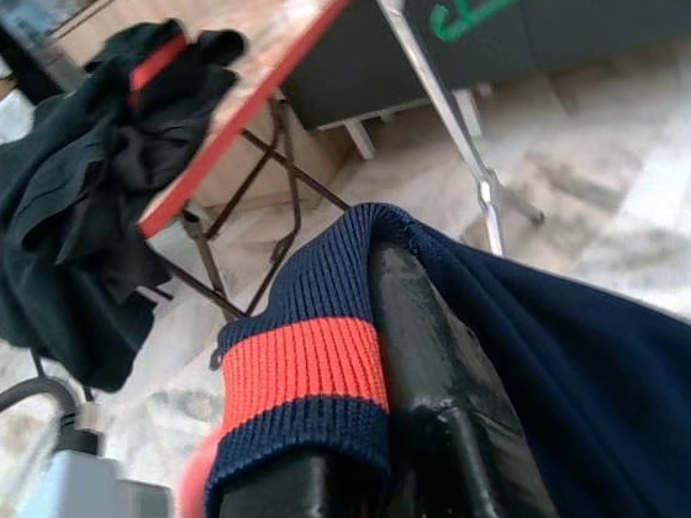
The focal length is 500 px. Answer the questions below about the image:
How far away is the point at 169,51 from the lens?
55.0cm

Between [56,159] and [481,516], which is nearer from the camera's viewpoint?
[481,516]

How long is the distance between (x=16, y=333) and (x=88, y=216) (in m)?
0.262

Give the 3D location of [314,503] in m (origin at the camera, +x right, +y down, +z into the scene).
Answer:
(-0.004, 0.030, 0.061)

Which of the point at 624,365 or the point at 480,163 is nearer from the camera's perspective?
the point at 624,365

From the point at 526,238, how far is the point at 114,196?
933mm

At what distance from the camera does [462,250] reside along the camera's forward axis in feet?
0.318

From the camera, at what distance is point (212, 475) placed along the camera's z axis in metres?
0.066

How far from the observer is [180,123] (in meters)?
0.542

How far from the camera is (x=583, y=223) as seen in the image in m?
1.101

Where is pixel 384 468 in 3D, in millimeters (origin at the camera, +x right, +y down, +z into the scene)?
(5, 28, 67)

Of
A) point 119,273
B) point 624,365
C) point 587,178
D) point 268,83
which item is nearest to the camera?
point 624,365

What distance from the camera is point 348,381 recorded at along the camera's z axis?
65mm

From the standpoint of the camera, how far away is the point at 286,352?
2.50 inches

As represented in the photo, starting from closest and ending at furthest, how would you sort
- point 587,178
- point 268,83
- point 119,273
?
point 119,273 → point 268,83 → point 587,178

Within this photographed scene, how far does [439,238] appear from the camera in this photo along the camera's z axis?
3.73 inches

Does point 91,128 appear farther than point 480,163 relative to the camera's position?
No

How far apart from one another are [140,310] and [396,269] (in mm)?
525

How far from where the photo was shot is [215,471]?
0.066 meters

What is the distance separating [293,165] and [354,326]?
1.198 meters

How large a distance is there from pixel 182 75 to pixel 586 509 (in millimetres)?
593

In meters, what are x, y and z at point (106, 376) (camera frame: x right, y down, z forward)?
(-0.286, 0.141, 0.589)
